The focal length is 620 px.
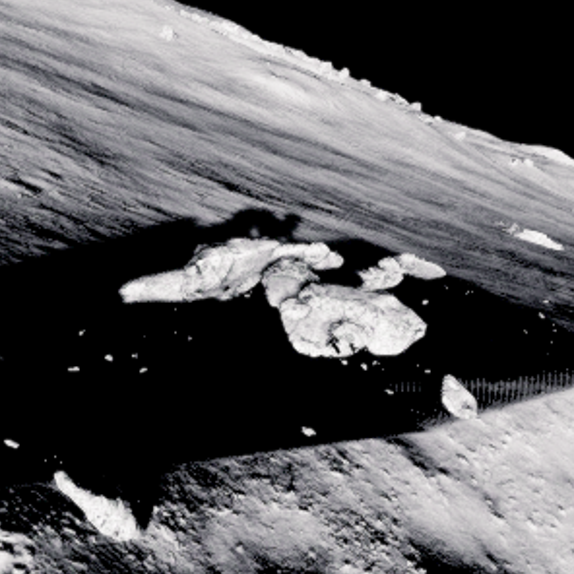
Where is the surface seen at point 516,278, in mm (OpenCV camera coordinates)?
(13582, -755, 39051)

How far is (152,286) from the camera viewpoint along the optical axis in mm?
8404

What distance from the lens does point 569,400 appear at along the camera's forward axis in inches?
286

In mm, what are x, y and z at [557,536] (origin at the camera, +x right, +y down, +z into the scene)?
(2130, 1962, 5421)

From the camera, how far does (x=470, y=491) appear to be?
5.28m

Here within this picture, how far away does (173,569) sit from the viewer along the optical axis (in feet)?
10.5

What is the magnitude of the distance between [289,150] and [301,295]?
60.0m

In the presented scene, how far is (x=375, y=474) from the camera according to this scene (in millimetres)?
4766

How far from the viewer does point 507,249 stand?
53.1 m

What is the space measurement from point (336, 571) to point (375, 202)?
5131 cm

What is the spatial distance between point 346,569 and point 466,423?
2566 mm

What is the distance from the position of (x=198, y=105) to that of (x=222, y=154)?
90.7 ft

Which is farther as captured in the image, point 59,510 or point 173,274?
point 173,274

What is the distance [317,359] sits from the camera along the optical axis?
7.91 m

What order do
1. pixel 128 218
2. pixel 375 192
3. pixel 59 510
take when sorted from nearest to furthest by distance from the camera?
pixel 59 510 → pixel 128 218 → pixel 375 192

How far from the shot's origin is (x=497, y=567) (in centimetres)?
470

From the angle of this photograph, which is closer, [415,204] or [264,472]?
[264,472]

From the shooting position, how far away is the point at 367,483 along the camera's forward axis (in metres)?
4.63

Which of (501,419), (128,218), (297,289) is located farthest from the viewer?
(128,218)

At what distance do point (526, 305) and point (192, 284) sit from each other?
87.8 ft

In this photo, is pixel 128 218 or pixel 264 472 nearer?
pixel 264 472

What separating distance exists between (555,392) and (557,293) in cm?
3253

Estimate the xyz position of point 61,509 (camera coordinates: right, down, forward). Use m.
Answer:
(-1.14, 1.09, 3.09)
